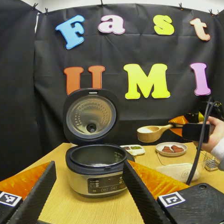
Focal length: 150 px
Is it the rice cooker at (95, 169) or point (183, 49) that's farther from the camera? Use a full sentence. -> Comparing how far the rice cooker at (95, 169) and point (183, 49) are from the camera, the farther is point (183, 49).
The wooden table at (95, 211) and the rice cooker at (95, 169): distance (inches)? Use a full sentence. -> Measured in 3D, the distance from the wooden table at (95, 211) to the rice cooker at (95, 169) is 6.1 in.
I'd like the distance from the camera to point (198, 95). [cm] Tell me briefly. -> In camera coordinates, point (198, 95) has a depth of 97.0 cm.
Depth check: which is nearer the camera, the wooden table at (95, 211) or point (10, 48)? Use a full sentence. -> Of the wooden table at (95, 211) and point (10, 48), nearest the camera position is the wooden table at (95, 211).
